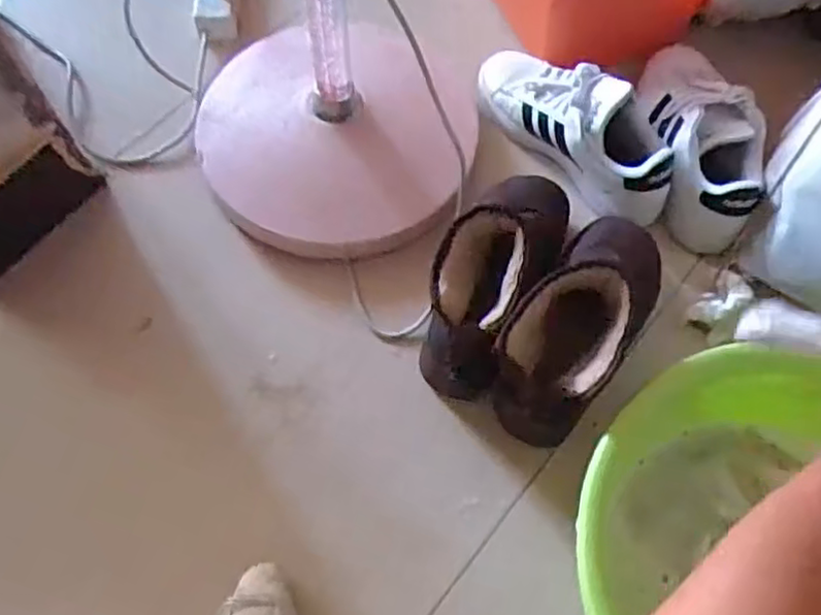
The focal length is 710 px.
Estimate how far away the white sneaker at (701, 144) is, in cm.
82.2
